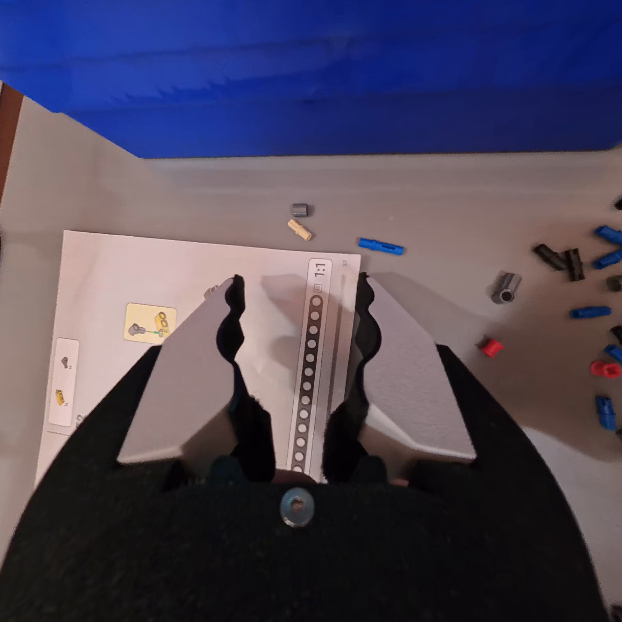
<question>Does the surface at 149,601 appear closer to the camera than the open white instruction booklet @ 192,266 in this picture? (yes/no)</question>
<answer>yes</answer>
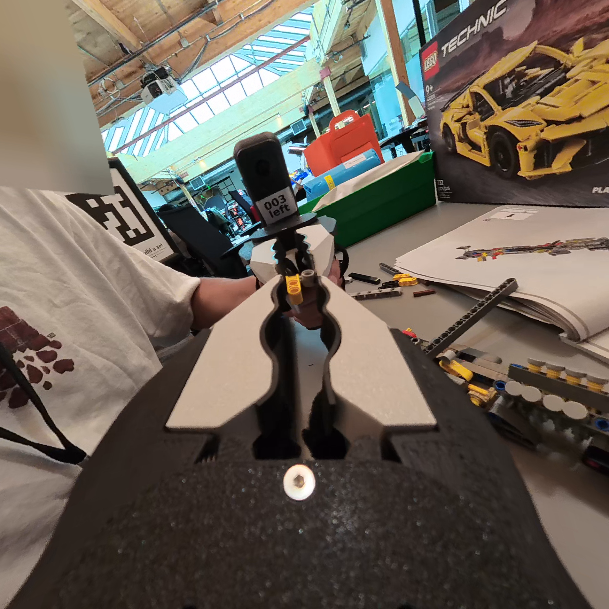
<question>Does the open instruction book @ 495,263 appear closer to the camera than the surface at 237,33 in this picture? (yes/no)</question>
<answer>yes</answer>
